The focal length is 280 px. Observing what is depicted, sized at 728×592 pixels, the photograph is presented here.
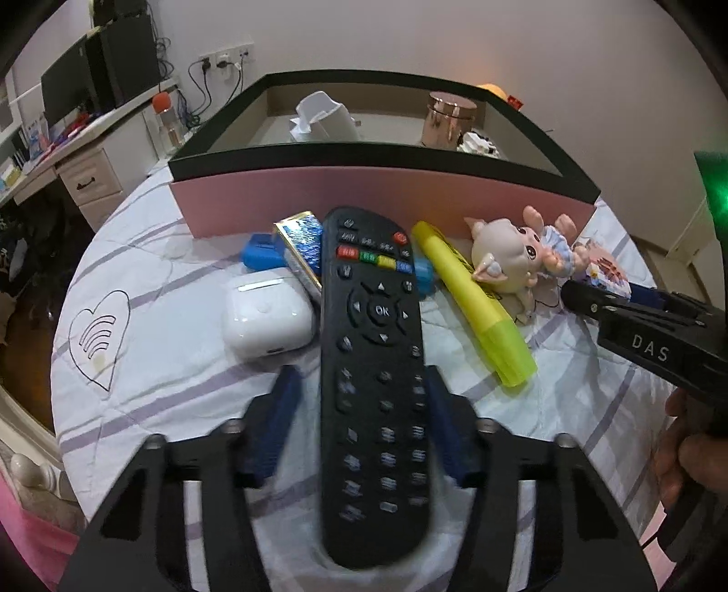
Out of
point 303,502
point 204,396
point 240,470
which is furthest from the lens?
point 204,396

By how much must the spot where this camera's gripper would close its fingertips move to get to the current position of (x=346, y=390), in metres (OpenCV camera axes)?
(-0.003, -0.004, -0.040)

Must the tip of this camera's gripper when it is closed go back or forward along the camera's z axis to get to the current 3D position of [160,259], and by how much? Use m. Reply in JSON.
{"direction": "forward", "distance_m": 0.019}

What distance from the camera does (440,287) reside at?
0.15 meters

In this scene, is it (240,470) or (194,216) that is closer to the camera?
(240,470)

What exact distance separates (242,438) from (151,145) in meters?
1.16

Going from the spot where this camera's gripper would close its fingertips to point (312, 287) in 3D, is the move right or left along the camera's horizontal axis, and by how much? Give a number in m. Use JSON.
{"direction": "left", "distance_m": 0.019}

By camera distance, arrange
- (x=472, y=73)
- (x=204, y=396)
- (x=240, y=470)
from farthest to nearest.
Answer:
(x=472, y=73) > (x=204, y=396) > (x=240, y=470)

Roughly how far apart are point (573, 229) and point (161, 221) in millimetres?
282

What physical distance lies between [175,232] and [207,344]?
98 millimetres

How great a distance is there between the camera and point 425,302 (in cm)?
14.3

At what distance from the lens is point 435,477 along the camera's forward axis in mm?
93

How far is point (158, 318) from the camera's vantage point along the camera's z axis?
126 mm

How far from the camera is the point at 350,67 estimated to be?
0.80m

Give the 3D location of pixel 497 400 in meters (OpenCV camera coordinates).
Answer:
(0.065, 0.046, 0.112)

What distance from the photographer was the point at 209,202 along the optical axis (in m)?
0.14

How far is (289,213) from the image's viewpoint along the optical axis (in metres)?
0.15

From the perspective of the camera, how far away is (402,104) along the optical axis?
0.28 m

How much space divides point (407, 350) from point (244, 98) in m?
0.27

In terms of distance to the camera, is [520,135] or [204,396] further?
[520,135]

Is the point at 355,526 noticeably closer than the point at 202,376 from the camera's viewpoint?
Yes

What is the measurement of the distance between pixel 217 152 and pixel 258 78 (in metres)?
1.10

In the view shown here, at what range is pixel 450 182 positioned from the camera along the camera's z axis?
137mm

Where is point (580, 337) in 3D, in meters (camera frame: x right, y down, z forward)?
(0.136, 0.023, 0.130)

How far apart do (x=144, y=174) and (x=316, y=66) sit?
76.1cm

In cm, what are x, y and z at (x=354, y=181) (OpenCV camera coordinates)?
(-0.1, -6.1, 13.8)

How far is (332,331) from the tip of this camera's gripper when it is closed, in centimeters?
4.0
